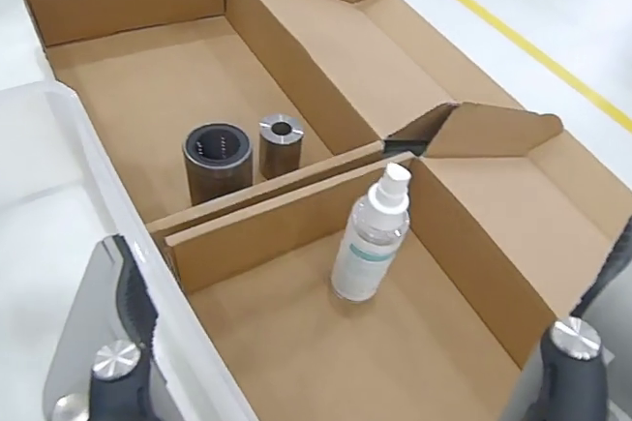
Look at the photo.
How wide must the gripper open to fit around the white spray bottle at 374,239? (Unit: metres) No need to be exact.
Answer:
0.04
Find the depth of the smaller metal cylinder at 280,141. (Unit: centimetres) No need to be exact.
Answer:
40
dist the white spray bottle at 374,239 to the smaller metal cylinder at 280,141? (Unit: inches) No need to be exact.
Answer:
6
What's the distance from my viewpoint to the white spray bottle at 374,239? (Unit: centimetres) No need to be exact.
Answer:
31
